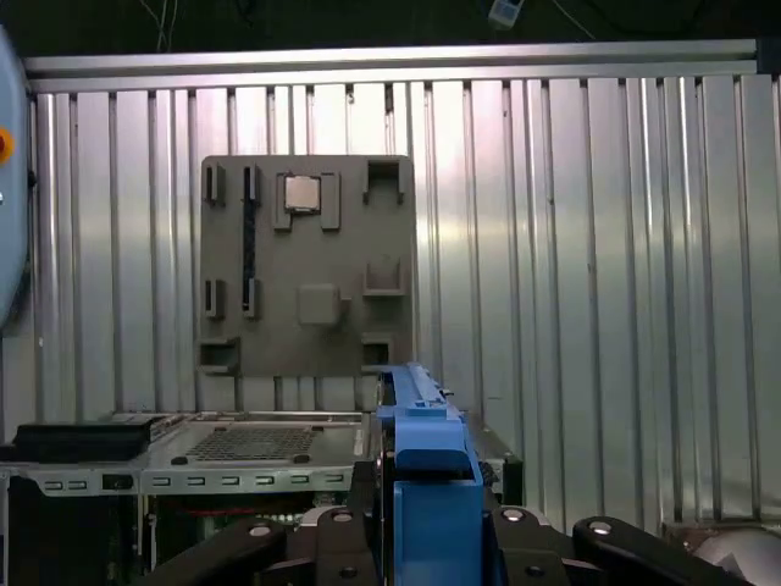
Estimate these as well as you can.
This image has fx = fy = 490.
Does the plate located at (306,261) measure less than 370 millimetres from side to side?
Yes
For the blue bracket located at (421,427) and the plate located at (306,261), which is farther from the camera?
Farther: the plate
